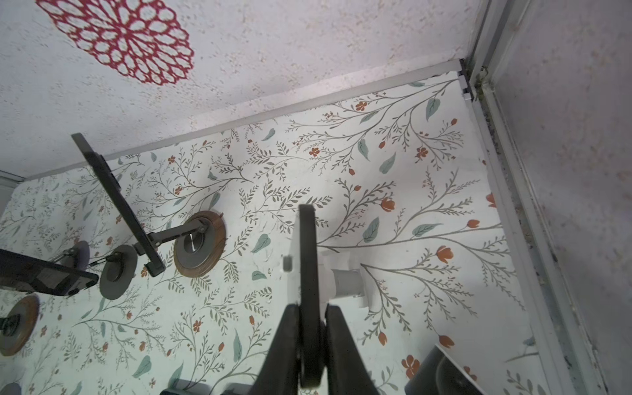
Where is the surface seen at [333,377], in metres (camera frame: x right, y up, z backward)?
(0.005, -0.049, -0.063)

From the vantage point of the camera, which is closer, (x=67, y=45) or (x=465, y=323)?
(x=465, y=323)

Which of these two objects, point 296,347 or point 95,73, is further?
point 95,73

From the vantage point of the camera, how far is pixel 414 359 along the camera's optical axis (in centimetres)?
20.8

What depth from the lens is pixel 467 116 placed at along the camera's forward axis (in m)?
0.267

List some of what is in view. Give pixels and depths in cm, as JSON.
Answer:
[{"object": "white phone stand", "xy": [345, 280], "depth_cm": 19.7}, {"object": "black phone", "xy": [308, 273], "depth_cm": 9.1}]

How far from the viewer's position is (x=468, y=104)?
0.902 ft

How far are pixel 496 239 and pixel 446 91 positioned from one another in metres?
0.181

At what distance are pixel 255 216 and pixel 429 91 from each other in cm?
29.0

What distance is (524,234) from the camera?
0.255m

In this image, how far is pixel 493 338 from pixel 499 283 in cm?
4.5

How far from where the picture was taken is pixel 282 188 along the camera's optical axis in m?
0.324

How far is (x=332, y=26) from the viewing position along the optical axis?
0.961 feet

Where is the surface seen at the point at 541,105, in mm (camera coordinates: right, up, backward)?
(241, 85, -233)

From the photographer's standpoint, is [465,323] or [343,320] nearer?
[343,320]

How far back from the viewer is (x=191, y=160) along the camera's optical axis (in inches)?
16.23

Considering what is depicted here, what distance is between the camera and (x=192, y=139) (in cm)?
43.1

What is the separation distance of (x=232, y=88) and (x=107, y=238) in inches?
13.99
